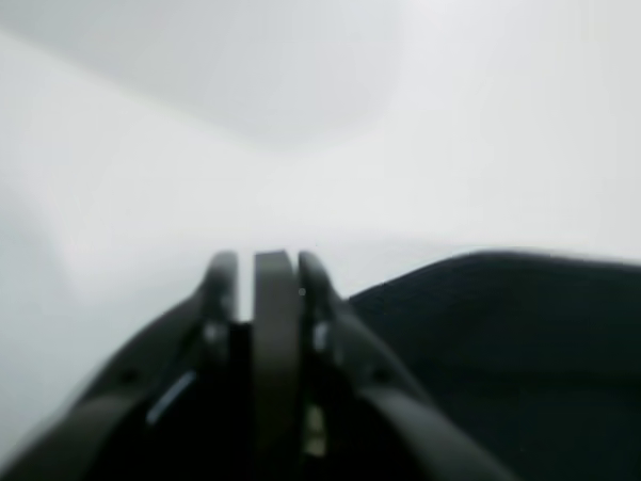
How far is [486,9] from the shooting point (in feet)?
0.761

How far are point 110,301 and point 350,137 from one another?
97mm

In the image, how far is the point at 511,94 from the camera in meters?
0.222

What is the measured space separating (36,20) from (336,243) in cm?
12.4

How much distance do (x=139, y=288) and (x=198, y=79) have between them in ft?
0.246

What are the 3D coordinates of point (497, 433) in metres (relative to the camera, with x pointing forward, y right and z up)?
(0.169, 0.050, -0.056)

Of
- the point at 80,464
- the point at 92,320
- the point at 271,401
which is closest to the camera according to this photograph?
the point at 80,464

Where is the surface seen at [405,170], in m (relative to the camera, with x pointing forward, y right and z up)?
(0.205, 0.028, 0.023)

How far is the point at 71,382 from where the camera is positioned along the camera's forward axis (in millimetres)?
159

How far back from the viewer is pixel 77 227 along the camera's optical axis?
175 mm

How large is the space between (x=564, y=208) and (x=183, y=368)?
0.544 ft

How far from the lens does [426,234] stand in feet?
0.651

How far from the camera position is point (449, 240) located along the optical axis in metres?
0.200

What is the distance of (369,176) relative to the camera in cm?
20.1

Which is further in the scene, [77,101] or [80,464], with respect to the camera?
[77,101]

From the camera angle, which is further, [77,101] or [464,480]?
[77,101]

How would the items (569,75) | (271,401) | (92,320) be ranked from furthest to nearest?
(569,75)
(92,320)
(271,401)

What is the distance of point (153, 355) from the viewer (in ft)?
0.286

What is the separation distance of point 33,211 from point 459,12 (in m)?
0.167

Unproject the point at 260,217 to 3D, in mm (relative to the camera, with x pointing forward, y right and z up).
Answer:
(189, -20, 7)

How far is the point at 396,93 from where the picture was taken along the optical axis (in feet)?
0.699

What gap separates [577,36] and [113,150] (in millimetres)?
176

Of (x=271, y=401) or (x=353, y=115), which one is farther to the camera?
(x=353, y=115)
